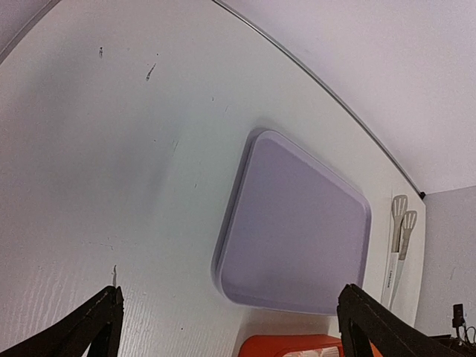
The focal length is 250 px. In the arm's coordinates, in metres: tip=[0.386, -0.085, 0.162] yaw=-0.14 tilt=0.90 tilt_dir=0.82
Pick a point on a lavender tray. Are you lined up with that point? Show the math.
Lavender tray: at (298, 231)
Going straight down, the gripper lands at: (134, 265)
Error right in the picture ≈ 0.215 m
Error up in the picture ≈ 0.036 m
Picture right, in the arm's axes = (cos(yaw), sin(yaw)) = (cos(-0.14), sin(-0.14)) = (0.990, -0.140)
Picture up, in the arm's axes = (-sin(yaw), cos(yaw)) = (0.140, 0.990)
Move = error right · picture right + error up · picture up = 0.215 · (0.990, -0.140) + 0.036 · (0.140, 0.990) = (0.218, 0.006) m
Goal = tip + move = (0.386, -0.085) + (0.218, 0.006) = (0.604, -0.079) m
Distance to move = √(0.218² + 0.006²) = 0.218 m
Lined up (within 0.02 m)? 0.218 ≥ 0.02, so no
